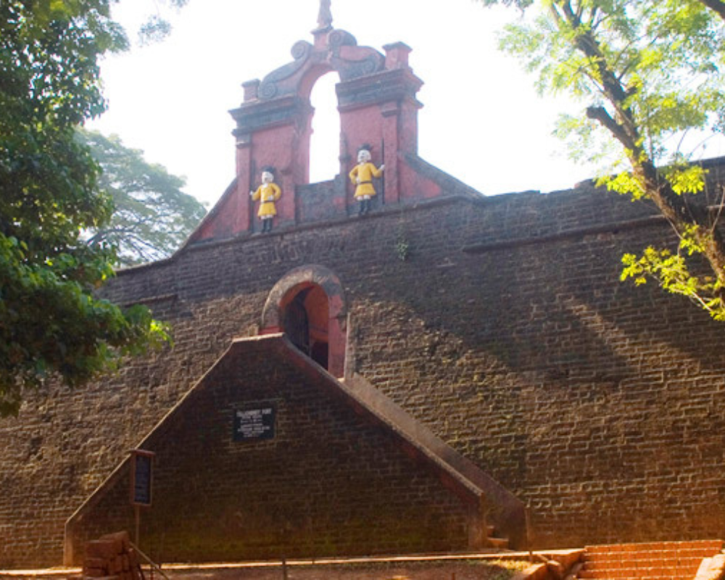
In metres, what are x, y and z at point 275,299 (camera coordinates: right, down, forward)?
(-1.17, 0.12, 14.68)

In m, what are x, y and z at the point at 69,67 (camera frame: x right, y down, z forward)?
(-2.85, -2.17, 10.54)

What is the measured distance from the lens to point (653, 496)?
11609 millimetres

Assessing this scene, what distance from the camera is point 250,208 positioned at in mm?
15578

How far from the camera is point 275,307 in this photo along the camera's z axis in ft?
48.0

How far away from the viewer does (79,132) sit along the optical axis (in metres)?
27.3

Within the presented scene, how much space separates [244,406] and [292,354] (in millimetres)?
825

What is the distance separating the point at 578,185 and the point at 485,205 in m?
1.21

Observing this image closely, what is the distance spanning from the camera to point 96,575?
29.2 ft

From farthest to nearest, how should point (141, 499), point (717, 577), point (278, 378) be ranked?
point (278, 378), point (141, 499), point (717, 577)

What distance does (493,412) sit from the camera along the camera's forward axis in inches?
501

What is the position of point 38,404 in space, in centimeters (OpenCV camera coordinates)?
(-475, 167, 1586)

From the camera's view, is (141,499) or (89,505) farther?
(89,505)

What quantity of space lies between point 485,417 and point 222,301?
4.37 meters

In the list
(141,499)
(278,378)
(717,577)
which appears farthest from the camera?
(278,378)

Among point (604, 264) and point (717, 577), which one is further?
point (604, 264)

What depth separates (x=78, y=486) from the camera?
14898 millimetres

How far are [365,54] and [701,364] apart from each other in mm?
6554

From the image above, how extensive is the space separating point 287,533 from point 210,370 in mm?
2237

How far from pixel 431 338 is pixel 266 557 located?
11.3ft

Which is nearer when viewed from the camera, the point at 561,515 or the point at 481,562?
the point at 481,562

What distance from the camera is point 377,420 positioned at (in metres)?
11.6

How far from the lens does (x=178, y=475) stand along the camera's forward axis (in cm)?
1245
